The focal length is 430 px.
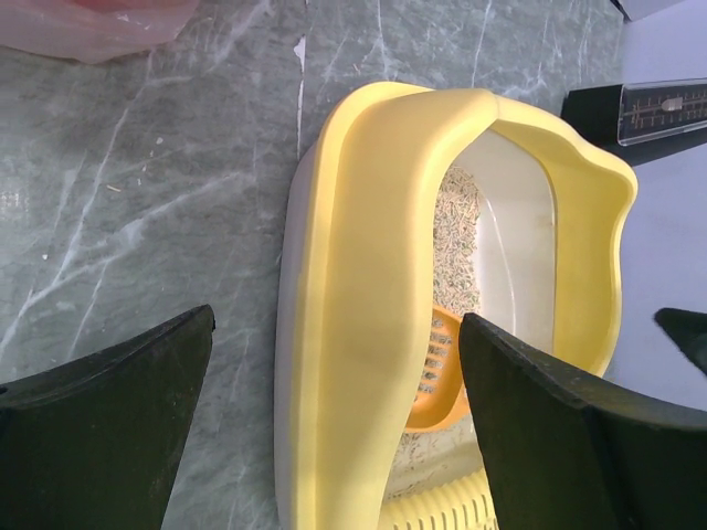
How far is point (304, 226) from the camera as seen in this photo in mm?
256

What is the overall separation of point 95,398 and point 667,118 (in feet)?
2.07

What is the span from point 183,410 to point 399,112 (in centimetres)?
19.1

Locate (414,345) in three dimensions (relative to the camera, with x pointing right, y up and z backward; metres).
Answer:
(0.031, -0.038, -0.214)

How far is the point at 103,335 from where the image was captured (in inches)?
10.00

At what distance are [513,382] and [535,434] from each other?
0.01 meters

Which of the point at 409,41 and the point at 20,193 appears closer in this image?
the point at 20,193

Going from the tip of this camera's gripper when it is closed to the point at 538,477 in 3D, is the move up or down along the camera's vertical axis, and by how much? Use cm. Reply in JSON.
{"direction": "down", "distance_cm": 2.4}

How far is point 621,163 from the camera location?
320mm

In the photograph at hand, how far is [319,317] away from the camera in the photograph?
0.25 metres

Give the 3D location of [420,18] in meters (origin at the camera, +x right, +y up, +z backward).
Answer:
(0.066, 0.242, -0.415)

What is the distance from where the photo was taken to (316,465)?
0.803 ft

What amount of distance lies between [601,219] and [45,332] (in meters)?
0.41

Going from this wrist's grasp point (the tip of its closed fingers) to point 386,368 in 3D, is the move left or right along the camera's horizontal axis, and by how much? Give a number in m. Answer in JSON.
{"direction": "right", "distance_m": 0.023}

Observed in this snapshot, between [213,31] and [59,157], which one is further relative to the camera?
[213,31]

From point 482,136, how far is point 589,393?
0.31 metres

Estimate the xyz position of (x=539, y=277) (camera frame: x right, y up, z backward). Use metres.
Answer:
(0.186, -0.010, -0.426)

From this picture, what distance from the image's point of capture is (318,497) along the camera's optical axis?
0.24 m

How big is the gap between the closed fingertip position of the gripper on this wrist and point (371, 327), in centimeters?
8.4

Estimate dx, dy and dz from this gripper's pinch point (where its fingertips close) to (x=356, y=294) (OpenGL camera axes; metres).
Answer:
(0.008, 0.003, -0.088)

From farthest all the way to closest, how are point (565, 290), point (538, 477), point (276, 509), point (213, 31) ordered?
point (565, 290), point (276, 509), point (213, 31), point (538, 477)

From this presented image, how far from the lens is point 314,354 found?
0.813 ft

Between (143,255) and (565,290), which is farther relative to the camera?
(565,290)

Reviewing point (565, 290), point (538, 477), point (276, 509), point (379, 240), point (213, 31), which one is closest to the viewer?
point (538, 477)

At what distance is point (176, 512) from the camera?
0.28 metres

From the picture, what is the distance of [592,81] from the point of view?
640 mm

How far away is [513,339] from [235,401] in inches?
9.48
